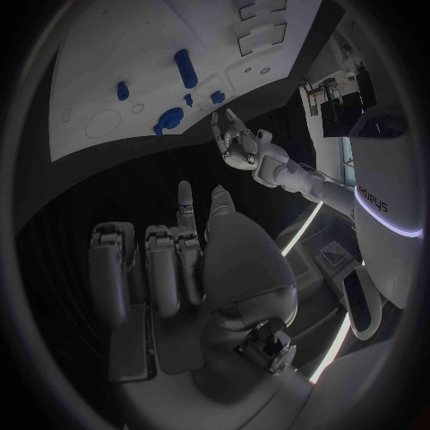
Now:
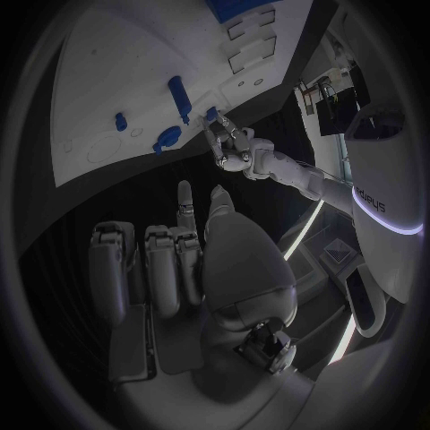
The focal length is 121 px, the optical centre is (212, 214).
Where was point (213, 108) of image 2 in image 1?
[218, 93]
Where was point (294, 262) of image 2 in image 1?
[289, 261]
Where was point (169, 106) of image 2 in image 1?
[174, 83]
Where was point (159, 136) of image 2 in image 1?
[161, 117]
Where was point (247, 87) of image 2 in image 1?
[254, 75]
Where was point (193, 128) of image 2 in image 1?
[195, 112]
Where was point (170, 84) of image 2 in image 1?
[177, 57]
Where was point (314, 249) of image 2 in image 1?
[311, 250]
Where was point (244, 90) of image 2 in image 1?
[250, 77]
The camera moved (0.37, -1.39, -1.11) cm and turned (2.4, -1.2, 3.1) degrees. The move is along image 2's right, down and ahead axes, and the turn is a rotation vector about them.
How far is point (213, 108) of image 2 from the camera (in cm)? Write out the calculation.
In image 1: (218, 93)
Lens distortion: too large to triangulate
Depth by eye ≈ 23.5 cm
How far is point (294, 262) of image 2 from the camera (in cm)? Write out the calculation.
In image 1: (289, 261)
Lens distortion: too large to triangulate
Depth by eye ≈ 205.8 cm
